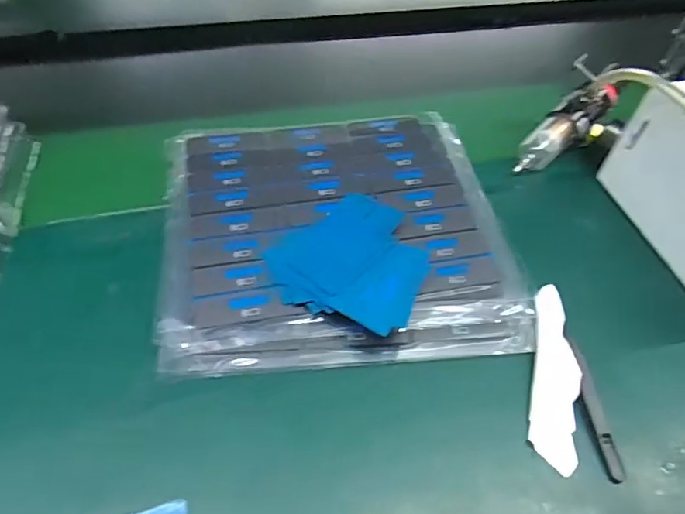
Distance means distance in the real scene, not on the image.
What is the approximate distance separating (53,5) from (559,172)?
91.5 cm

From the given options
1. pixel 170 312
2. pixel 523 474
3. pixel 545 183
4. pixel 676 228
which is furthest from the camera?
pixel 545 183

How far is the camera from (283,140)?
47.1cm

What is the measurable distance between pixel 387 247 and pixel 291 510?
185mm

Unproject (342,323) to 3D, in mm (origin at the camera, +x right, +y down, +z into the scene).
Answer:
(0, 45, 350)

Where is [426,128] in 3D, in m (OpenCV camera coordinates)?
(0.081, -0.125, 0.495)

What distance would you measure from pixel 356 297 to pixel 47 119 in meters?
0.527

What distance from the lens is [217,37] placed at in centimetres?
66.8

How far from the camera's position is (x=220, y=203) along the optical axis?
1.348 feet

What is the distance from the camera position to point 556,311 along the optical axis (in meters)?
0.369

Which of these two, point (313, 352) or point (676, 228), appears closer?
point (313, 352)

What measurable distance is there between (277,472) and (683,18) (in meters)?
0.670

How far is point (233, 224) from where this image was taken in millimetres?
397

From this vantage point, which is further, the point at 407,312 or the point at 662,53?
the point at 662,53

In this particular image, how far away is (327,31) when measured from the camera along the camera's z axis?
713 mm

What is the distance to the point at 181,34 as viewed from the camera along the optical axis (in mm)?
648

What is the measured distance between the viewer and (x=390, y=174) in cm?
44.1

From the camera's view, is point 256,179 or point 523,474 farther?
point 256,179

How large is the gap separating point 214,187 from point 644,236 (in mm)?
368

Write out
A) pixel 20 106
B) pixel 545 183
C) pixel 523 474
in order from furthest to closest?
1. pixel 20 106
2. pixel 545 183
3. pixel 523 474

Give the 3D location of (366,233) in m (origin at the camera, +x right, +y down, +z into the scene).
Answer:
(0.018, -0.018, 0.384)

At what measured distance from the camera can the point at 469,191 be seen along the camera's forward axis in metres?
0.441

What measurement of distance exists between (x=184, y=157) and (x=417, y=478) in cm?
31.7
